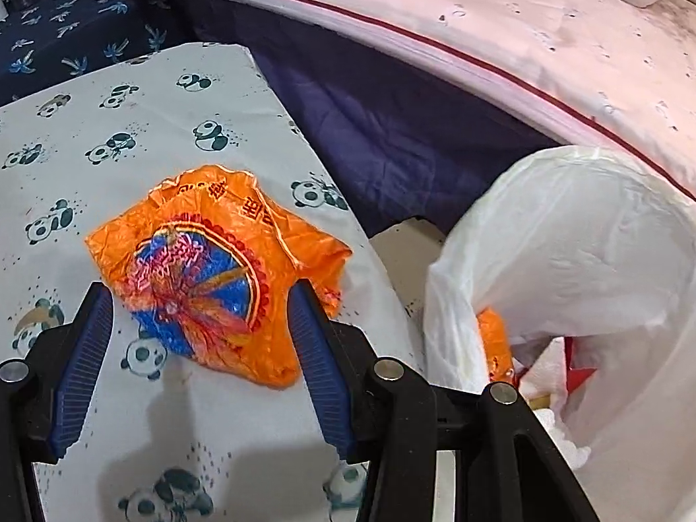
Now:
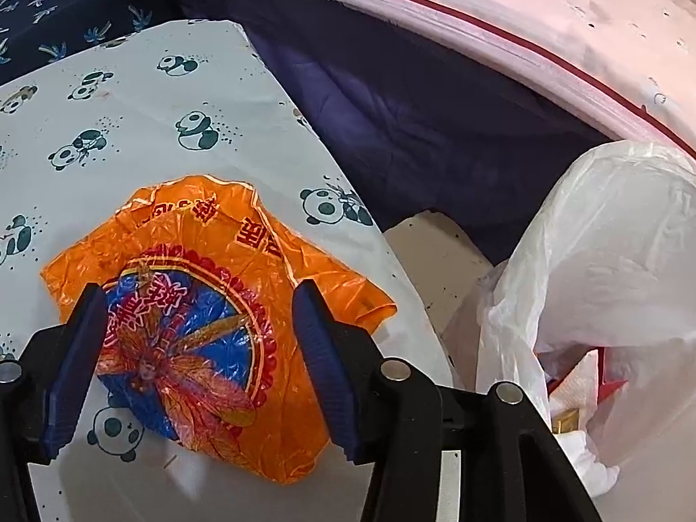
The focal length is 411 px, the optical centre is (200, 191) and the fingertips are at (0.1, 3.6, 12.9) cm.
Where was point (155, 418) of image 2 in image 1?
[177, 341]
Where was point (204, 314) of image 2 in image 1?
[215, 266]
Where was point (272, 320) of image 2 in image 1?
[265, 270]
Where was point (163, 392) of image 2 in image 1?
[183, 323]
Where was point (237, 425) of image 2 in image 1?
[238, 345]
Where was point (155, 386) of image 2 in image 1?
[177, 319]
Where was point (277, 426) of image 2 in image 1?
[268, 343]
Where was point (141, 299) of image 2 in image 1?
[168, 253]
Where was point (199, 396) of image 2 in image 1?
[210, 326]
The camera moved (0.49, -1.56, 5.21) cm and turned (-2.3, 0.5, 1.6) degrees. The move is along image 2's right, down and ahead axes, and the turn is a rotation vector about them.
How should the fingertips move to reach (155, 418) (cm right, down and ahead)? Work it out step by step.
Match in image 1: (177, 341)
Lens distortion: too large to triangulate
Estimated depth ≈ 11.8 cm
Right of the camera ≈ -1.5 cm
Down from the camera ≈ 7.4 cm
Offset = (right, down, depth) - fingertips = (-1.5, 7.4, 11.8) - (0.1, 3.6, 12.9) = (-1.6, 3.8, -1.1) cm
Would the fingertips close on that exact spot? no
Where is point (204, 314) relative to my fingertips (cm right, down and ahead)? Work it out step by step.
Match in image 1: (215, 266)
Lens distortion: small
With the camera's turn undone = (215, 266) rotated by (2.3, -0.5, -1.6) degrees = (213, 249)
Shift in y = 249 - 314 = -65 px
Pixels from centre = 249 - 191 = 58 px
Depth = (focal length · move down - pixels from centre · move ahead) / shift = (411 · (-1.56) - 58 · 5.21) / (-65) = (-641.16 - 302.18) / (-65) = -943.34 / (-65) = 14.5 cm
Right of the camera ≈ 0.2 cm
Down from the camera ≈ 4.5 cm
Offset = (right, down, depth) - fingertips = (0.2, 4.5, 14.5) - (0.1, 3.6, 12.9) = (0.1, 0.9, 1.6) cm
Would the fingertips close on that exact spot? maybe
